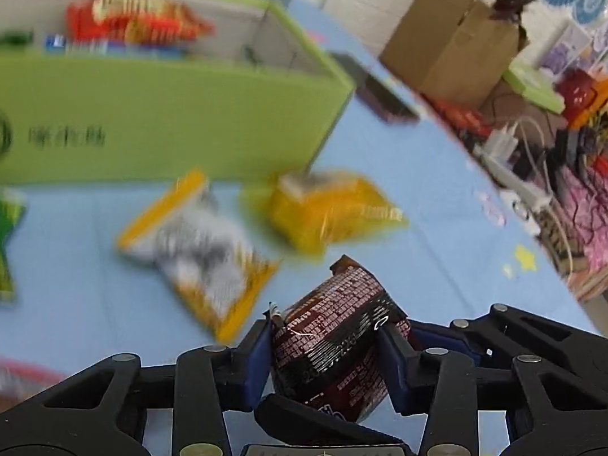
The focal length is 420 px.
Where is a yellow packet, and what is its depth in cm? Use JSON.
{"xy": [209, 259], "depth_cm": 21.0}
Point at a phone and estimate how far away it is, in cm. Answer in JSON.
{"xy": [372, 91], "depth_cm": 51.8}
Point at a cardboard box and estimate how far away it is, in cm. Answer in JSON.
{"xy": [448, 48], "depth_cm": 80.7}
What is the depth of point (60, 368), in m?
0.158
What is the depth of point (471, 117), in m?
0.937
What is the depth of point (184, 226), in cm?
21.0
